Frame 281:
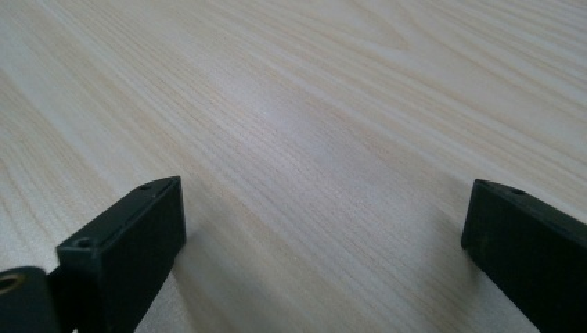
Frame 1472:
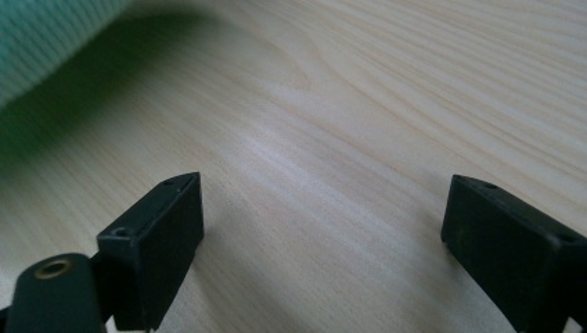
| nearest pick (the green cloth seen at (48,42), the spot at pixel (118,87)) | the green cloth seen at (48,42) |
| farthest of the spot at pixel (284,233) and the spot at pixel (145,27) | the spot at pixel (145,27) |
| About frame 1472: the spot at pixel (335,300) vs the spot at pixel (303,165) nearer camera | the spot at pixel (335,300) |
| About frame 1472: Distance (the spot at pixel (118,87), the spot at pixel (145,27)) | 0.042 m |
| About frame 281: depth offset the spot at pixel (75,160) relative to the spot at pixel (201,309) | 0.024 m |
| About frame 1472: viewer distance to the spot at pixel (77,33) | 0.109 m |
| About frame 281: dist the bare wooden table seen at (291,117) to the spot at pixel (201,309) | 0.075 m |
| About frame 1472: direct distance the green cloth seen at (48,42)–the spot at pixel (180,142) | 0.054 m |
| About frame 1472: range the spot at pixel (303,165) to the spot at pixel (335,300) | 0.048 m |
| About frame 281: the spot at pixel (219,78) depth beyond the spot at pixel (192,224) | 0.030 m |
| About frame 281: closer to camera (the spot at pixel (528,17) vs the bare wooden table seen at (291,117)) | the bare wooden table seen at (291,117) |
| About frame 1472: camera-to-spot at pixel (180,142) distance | 0.120 m |
